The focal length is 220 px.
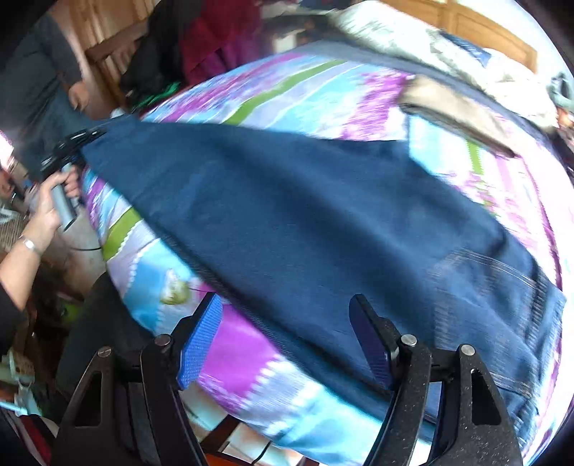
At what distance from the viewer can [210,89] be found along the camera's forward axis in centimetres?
51.1

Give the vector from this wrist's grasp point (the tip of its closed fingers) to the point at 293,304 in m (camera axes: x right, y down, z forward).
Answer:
(0.005, 0.014, 0.036)

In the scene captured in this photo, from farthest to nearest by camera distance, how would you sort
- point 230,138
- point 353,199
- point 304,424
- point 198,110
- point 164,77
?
point 164,77 → point 198,110 → point 230,138 → point 353,199 → point 304,424

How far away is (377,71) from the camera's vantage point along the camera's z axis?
52.2 centimetres

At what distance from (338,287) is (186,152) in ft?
0.951

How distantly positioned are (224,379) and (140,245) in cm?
19.0

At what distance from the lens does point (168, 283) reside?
202 millimetres

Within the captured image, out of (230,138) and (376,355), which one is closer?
(376,355)

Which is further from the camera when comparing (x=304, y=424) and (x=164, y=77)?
(x=164, y=77)

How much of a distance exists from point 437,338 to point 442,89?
25.96 inches

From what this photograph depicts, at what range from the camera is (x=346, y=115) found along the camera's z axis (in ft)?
1.150

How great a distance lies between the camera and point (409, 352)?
6.3 cm

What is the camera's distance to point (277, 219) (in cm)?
21.0

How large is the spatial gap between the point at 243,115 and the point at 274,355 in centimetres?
40.2

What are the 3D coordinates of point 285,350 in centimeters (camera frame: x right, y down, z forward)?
(-0.1, 8.7, 15.5)

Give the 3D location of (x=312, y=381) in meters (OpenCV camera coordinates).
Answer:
(0.020, 0.108, 0.141)

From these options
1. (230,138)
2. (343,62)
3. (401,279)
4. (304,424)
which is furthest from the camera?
(343,62)

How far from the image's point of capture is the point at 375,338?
76mm

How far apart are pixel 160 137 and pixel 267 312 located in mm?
384

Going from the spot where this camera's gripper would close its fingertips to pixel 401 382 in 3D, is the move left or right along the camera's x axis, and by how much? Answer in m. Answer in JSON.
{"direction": "right", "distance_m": 0.036}

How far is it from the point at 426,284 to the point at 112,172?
0.497 m

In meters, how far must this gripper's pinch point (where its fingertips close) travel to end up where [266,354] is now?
0.063

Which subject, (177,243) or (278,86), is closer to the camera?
(177,243)

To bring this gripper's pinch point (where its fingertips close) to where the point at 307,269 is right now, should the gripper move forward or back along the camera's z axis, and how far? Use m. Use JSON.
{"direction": "forward", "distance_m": 0.051}

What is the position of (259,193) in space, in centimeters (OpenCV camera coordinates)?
(-2.8, -4.9, 23.2)

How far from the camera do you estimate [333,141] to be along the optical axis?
28.6 centimetres

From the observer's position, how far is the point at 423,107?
1.075 ft
